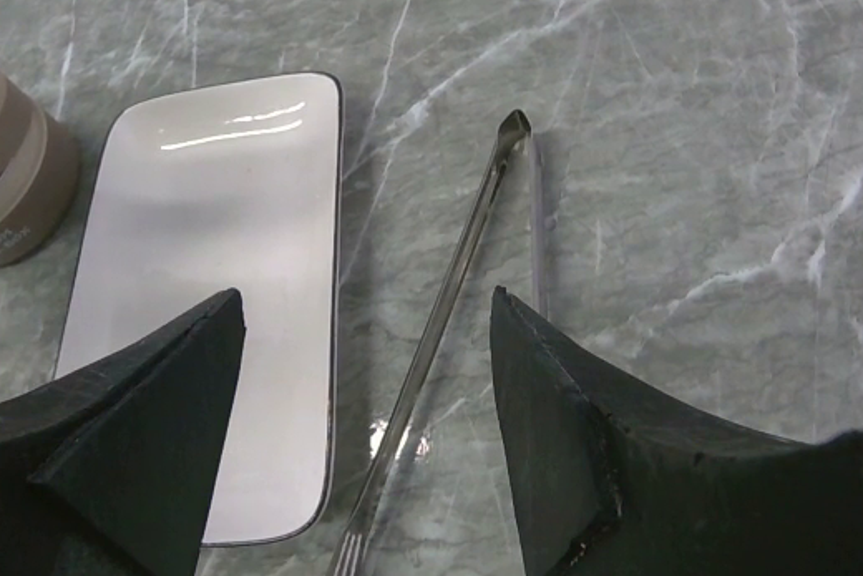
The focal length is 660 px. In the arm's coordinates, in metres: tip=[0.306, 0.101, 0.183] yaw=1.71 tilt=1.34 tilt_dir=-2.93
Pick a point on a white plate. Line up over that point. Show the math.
White plate: at (216, 196)
Spot straight below the gripper: (483, 429)
Offset right in the image: about -0.148 m
Offset up in the image: about 0.136 m
Image right, in the arm's axes = (cos(yaw), sin(yaw)) = (cos(1.71), sin(1.71)) = (-0.139, 0.990)
Image up, in the arm's axes = (-sin(yaw), cos(yaw)) = (-0.990, -0.139)
Move = offset right * image right + offset up * image up = -0.148 * (-0.139, 0.990) + 0.136 * (-0.990, -0.139) = (-0.114, -0.165) m
Goal = tip + move = (0.306, 0.101) + (-0.114, -0.165) = (0.192, -0.064) m
Length of the move = sqrt((-0.114)^2 + (-0.165)^2) = 0.201 m
Lined up to begin with (within 0.02 m)? 0.201 >= 0.02, so no
